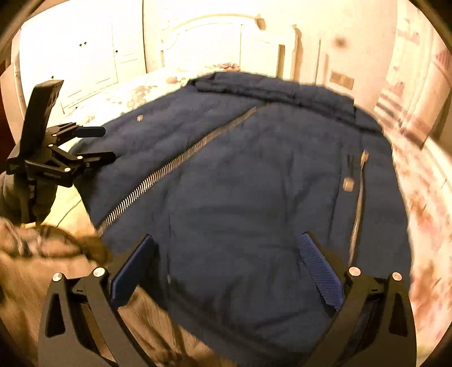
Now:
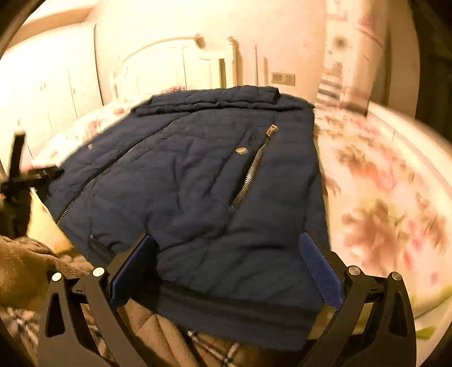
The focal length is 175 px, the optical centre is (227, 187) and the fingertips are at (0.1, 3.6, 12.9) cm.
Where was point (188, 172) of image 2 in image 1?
[303, 206]
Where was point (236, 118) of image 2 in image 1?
[325, 129]
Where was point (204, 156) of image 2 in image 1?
[314, 183]
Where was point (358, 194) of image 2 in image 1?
[419, 250]
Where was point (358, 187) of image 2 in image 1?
[420, 242]
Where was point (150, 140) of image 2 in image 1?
[236, 135]
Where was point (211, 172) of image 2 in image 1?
[326, 210]
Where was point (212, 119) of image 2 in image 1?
[301, 123]
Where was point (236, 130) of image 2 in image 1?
[332, 147]
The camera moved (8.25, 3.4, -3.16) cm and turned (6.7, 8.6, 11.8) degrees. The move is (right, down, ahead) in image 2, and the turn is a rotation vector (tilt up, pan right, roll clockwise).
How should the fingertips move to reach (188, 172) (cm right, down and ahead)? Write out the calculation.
Match in image 1: (303, 206)
Lens distortion: small
Corrected for the turn = (303, 206) rotated by (-6.7, -8.6, -11.8) degrees = (279, 213)
Parallax in x = 279 - 188 = 91 px
Pixels from centre = 279 - 227 = 52 px
Depth = (focal length * move right - pixels from centre * move ahead) / parallax = (175 * 8.25 - 52 * (-3.16)) / 91 = (1443.75 - (-164.32)) / 91 = 1608.07 / 91 = 17.7 cm
Right of the camera = (x - centre x) * depth / focal length = (188 - 227) * 17.7 / 175 = -3.9 cm
Down from the camera = (y - centre y) * depth / focal length = (172 - 187) * 17.7 / 175 = -1.5 cm
From the fingertips = (right, down, depth) - fingertips = (-3.9, -1.5, 17.7) - (0.1, 3.6, 12.9) = (-4.0, -5.1, 4.8) cm
Between the fingers? no
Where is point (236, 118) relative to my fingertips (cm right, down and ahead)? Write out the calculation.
Match in image 1: (325, 129)
Lens distortion: too large to triangulate
Depth ~ 29.1 cm
Right of the camera ~ 1.5 cm
Down from the camera ~ -12.0 cm
From the fingertips = (right, down, depth) - fingertips = (1.5, -12.0, 29.1) - (0.1, 3.6, 12.9) = (1.4, -15.6, 16.2) cm
Between the fingers? no
